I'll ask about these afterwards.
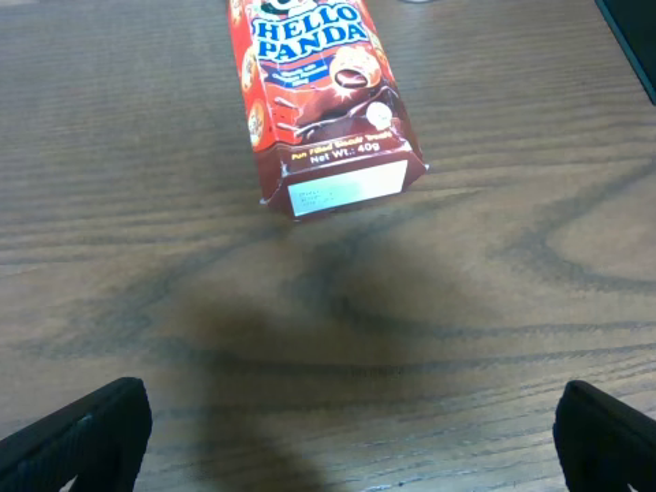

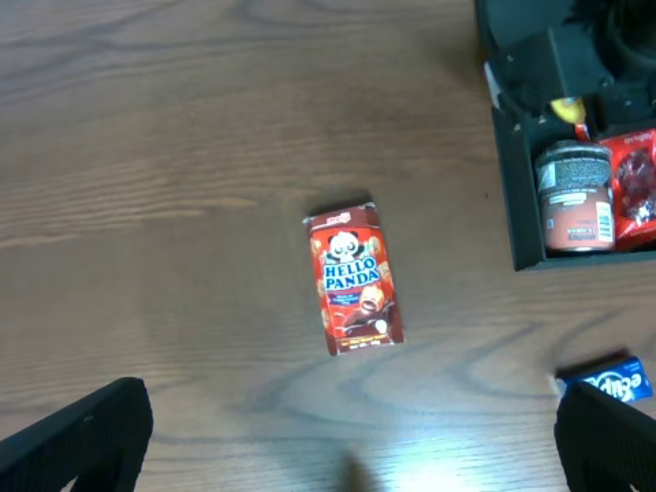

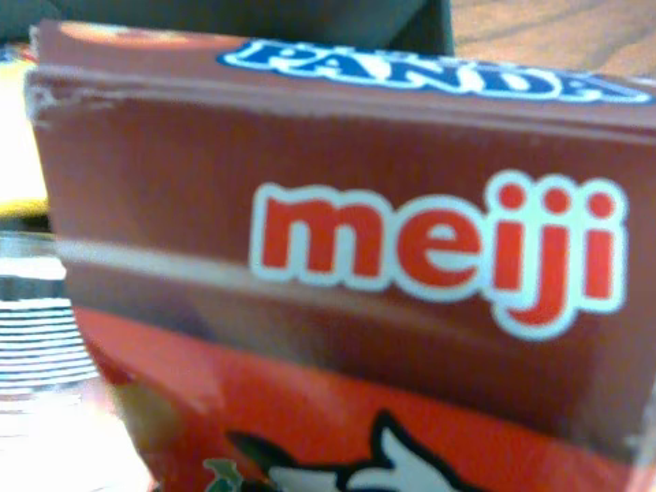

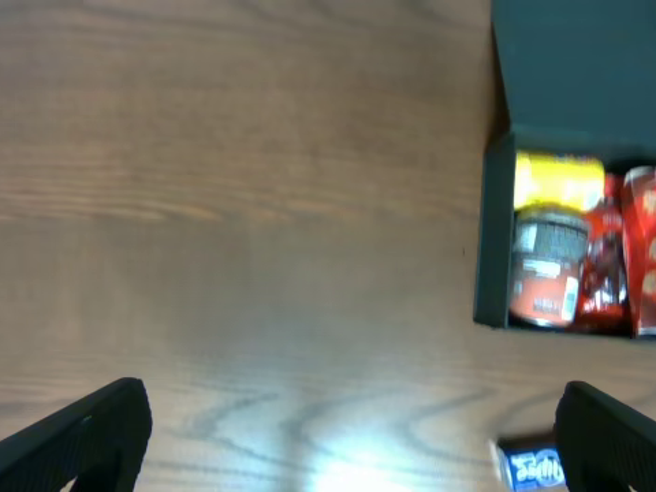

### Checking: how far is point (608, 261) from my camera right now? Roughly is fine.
roughly 0.42 m

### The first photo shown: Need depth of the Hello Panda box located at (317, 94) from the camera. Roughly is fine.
roughly 0.20 m

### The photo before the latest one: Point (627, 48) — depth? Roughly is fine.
roughly 0.24 m

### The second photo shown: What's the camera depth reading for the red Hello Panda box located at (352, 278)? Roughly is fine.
roughly 0.44 m

